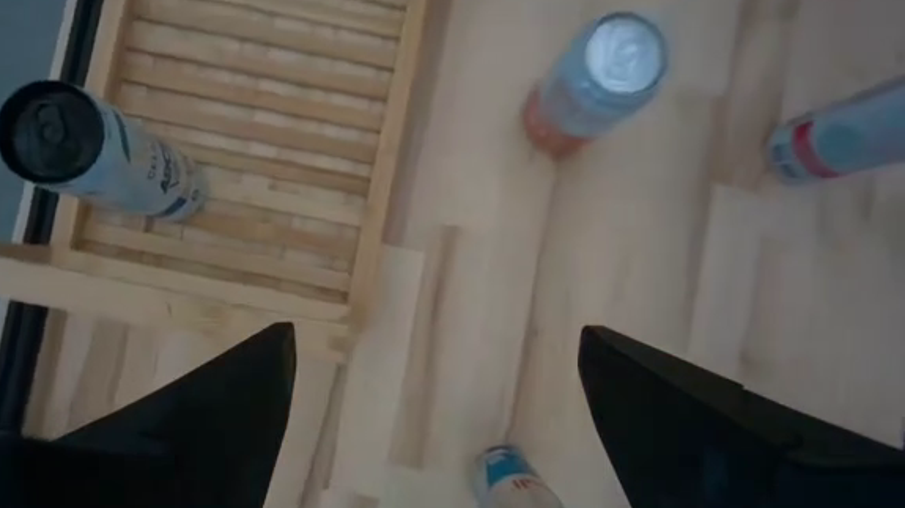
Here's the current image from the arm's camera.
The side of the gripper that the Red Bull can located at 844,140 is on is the right.
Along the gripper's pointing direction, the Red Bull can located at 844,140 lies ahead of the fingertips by 0.27 m.
